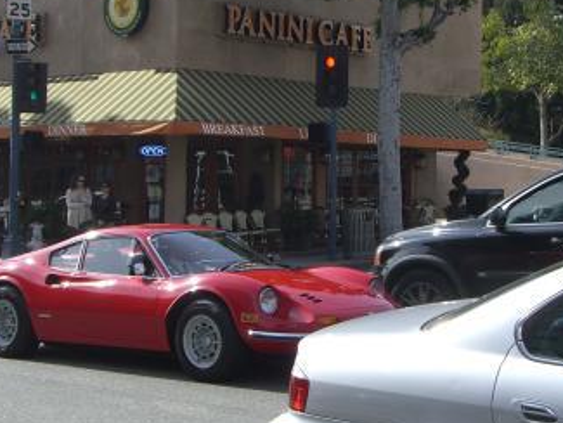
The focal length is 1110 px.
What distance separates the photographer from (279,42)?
25.5 metres

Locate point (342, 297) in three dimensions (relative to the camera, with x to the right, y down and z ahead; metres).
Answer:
(0.50, 0.71, 9.15)

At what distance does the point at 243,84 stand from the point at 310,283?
15387 millimetres

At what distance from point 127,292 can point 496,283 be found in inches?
128

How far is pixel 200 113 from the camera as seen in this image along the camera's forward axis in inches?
888

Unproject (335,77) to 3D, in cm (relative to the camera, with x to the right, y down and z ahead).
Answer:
(95, -236, 1969)

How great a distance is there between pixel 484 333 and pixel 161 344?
5630mm

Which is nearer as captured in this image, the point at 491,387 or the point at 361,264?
the point at 491,387

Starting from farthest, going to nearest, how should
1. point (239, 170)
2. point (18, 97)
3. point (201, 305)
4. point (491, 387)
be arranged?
point (239, 170), point (18, 97), point (201, 305), point (491, 387)

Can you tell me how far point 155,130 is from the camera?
875 inches

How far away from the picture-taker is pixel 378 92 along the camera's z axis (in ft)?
82.5

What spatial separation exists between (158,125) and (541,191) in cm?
1356

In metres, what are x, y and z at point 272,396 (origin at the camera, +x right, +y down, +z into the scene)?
(-0.07, 1.45, 8.74)

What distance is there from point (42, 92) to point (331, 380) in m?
18.6

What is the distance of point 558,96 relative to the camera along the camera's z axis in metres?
55.1

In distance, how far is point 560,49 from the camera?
4746 centimetres

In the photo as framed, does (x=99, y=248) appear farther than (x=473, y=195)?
No

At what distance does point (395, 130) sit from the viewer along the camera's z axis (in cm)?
2271

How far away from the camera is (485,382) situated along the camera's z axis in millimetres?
4068

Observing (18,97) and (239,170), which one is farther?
(239,170)

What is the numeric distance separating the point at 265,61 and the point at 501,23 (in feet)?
107

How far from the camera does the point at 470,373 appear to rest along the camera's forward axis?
4131 mm

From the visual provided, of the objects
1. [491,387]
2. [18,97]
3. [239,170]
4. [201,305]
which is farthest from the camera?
[239,170]
